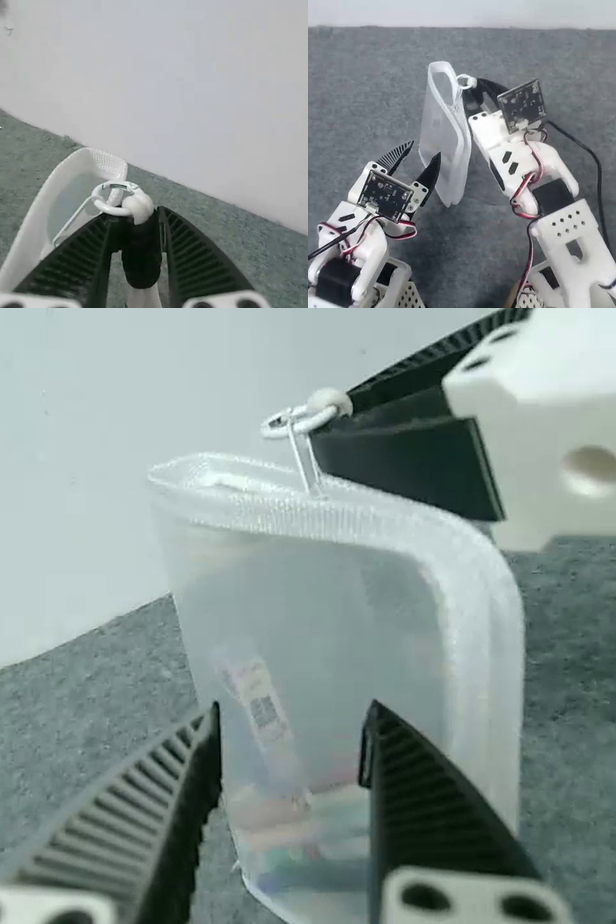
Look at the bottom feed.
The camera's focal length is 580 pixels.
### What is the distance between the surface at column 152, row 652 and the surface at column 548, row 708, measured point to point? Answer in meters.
0.293 meters

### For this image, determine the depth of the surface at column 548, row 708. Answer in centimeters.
30.4 centimeters

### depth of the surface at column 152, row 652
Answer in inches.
18.1 inches

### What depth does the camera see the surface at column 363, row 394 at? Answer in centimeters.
16.8 centimeters

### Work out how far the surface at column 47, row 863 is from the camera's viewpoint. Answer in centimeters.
8.2 centimeters

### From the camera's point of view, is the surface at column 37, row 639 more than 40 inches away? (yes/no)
No

